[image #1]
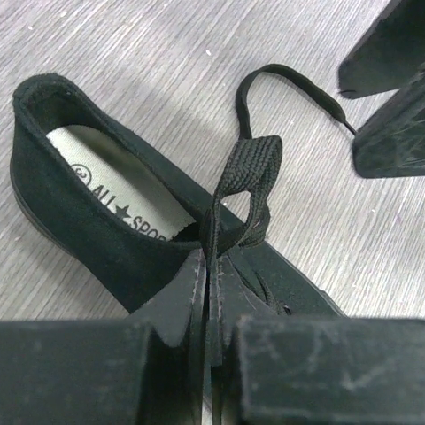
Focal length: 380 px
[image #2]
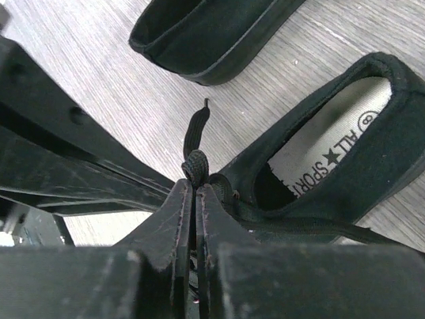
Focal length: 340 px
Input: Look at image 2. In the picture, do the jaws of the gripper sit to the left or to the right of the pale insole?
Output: left
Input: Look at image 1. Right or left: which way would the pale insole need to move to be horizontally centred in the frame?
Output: right
